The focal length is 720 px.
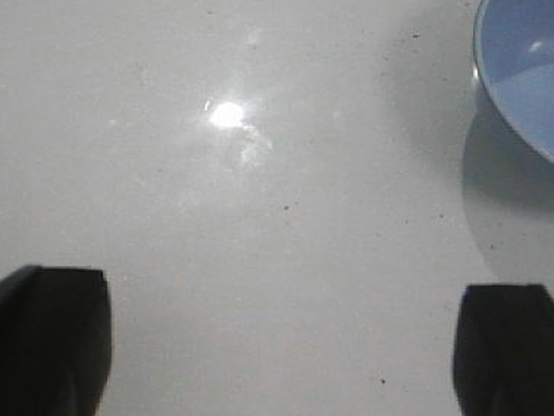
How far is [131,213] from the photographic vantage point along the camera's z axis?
0.33m

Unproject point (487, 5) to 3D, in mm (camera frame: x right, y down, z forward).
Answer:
(93, -89, 312)

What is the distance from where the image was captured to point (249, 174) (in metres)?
0.34

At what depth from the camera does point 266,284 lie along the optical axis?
31.6 cm

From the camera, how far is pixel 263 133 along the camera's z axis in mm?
347

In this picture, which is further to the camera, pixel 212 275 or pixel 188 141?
pixel 188 141

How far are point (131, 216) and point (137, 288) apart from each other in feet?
0.11

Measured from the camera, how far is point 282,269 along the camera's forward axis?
319 millimetres

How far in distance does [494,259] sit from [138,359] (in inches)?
6.32

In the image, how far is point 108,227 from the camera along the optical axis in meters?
0.33

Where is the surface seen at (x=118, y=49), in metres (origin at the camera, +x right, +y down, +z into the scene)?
(-0.081, -0.081, 0.364)

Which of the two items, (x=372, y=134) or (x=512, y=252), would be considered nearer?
(x=512, y=252)

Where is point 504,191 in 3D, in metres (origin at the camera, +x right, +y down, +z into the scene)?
(0.107, -0.008, 0.338)

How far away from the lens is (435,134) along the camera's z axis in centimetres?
35.0

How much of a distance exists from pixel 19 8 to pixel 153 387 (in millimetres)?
208

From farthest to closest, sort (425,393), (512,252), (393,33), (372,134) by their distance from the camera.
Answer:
(393,33)
(372,134)
(512,252)
(425,393)

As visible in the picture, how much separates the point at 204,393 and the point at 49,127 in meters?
0.15

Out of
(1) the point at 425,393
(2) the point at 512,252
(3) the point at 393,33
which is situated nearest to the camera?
(1) the point at 425,393

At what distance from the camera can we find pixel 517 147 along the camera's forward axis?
0.30m

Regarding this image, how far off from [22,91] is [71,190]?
0.199ft

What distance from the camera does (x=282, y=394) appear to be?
0.979 feet

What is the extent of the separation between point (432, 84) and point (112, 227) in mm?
172

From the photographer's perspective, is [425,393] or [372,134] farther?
[372,134]
